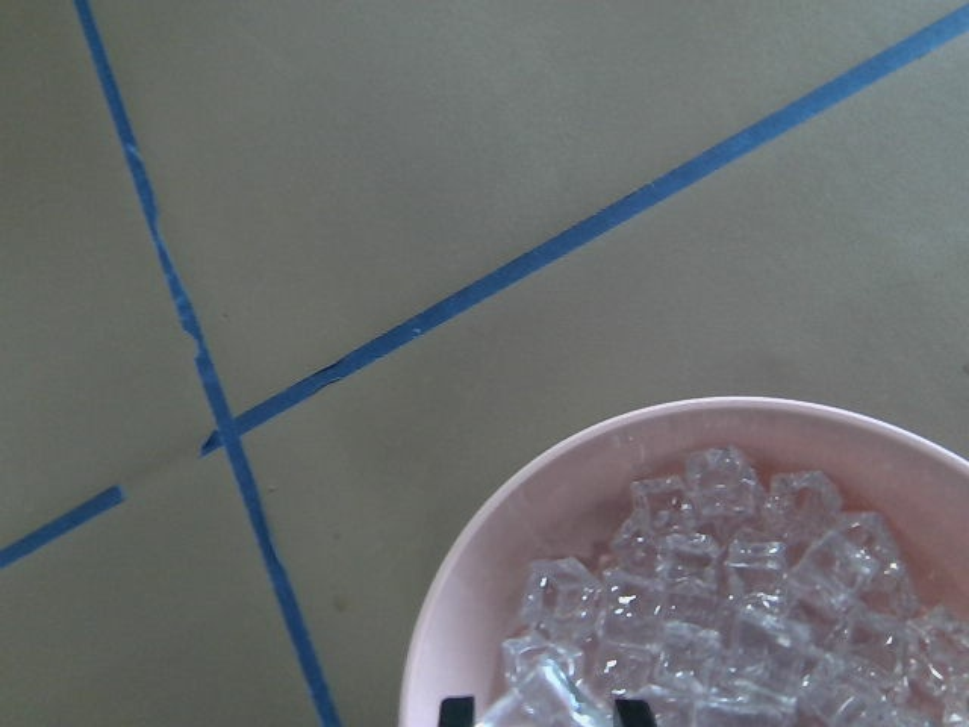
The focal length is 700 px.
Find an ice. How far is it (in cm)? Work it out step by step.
Location: (560, 606)
Edge pixels: (554, 640), (570, 558)
Apparent span = √((570 - 554)² + (640 - 558)²) = 84 px
Physical span ≈ 3.0 cm
Depth = focal length × physical span / apparent span = 700 × 3.0 / 84 = 25.0 cm
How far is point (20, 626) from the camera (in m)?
0.381
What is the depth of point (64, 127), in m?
0.425
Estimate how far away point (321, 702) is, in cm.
32.5
